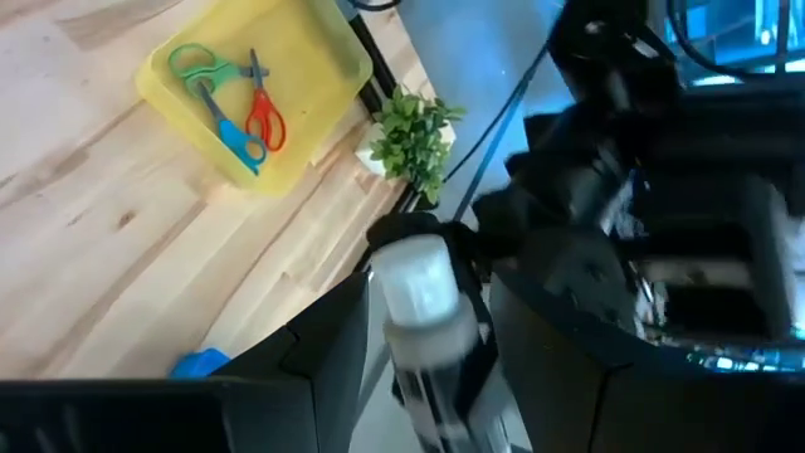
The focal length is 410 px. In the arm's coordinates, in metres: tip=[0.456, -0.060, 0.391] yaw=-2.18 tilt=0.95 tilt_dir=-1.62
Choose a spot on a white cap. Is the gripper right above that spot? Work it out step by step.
White cap: at (411, 268)
Spot straight below the gripper: (71, 268)
Error right in the image ≈ 0.018 m
Error up in the image ≈ 0.006 m
Image right, in the arm's axes = (cos(yaw), sin(yaw)) = (cos(-2.18), sin(-2.18)) = (-0.572, -0.820)
Image up, in the arm's axes = (-sin(yaw), cos(yaw)) = (0.820, -0.572)
Move = error right × image right + error up × image up = 0.018 × (-0.572, -0.820) + 0.006 × (0.820, -0.572) = (-0.005, -0.018) m
New position = tip + move = (0.456, -0.060) + (-0.005, -0.018) = (0.451, -0.078) m
Distance to move = √((-0.005)² + (-0.018)²) = 0.019 m
Lined up (within 0.02 m)? 0.019 < 0.02, so yes
